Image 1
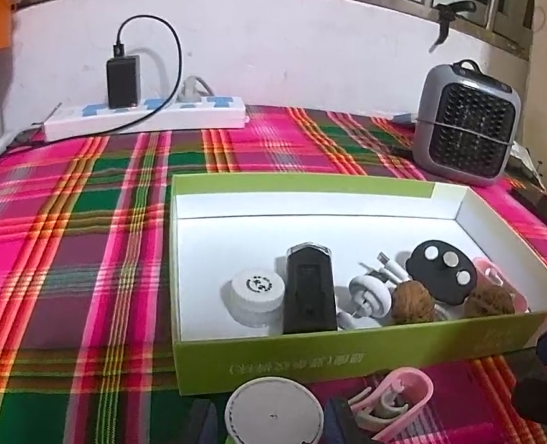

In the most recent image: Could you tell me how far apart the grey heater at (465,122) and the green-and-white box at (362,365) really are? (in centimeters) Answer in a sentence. The green-and-white box at (362,365) lies at a distance from the grey heater at (465,122) of about 33.6 cm.
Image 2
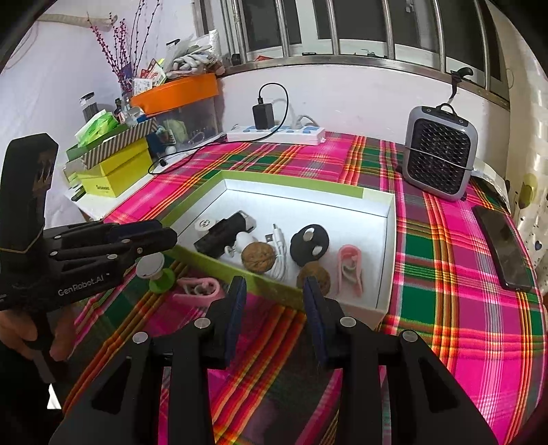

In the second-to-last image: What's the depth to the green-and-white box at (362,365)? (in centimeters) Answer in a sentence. The distance between the lens and the green-and-white box at (362,365) is 16.2 cm.
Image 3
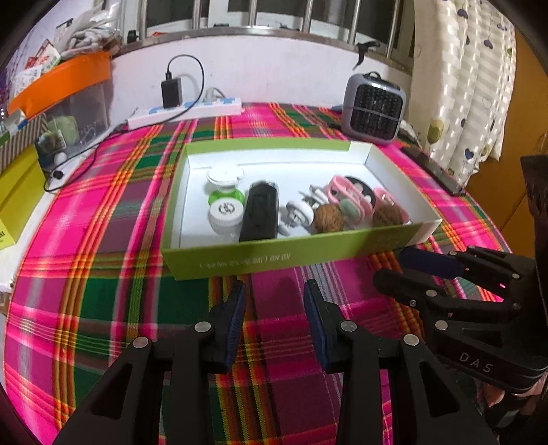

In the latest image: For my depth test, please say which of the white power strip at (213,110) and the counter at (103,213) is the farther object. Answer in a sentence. Given the white power strip at (213,110) and the counter at (103,213), the farther one from the lens is the white power strip.
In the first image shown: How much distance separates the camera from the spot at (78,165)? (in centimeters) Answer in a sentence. As far as I can tell, the spot at (78,165) is 35.4 cm from the camera.
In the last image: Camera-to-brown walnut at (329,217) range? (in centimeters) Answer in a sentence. The camera sees the brown walnut at (329,217) at a depth of 15.8 cm.
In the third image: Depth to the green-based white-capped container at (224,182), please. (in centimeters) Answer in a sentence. The green-based white-capped container at (224,182) sits 16.4 cm from the camera.
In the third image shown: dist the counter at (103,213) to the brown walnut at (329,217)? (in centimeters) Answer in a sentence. The 3D distance between the counter at (103,213) and the brown walnut at (329,217) comes to 23.1 cm.
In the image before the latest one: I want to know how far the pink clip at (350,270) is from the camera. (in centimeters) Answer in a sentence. From where the picture was taken, the pink clip at (350,270) is about 17.0 cm away.
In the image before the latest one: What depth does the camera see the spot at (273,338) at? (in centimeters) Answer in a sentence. The estimated depth of the spot at (273,338) from the camera is 14.9 cm.
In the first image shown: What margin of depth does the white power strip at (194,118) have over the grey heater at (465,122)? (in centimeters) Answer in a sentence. Behind the grey heater at (465,122), at a greater camera distance, sits the white power strip at (194,118), by 7.3 cm.
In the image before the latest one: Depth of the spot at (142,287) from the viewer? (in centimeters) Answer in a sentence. The range from the camera to the spot at (142,287) is 19.9 cm.
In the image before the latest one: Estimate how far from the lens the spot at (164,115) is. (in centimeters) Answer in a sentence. Along the camera's viewing axis, the spot at (164,115) is 48.0 cm out.
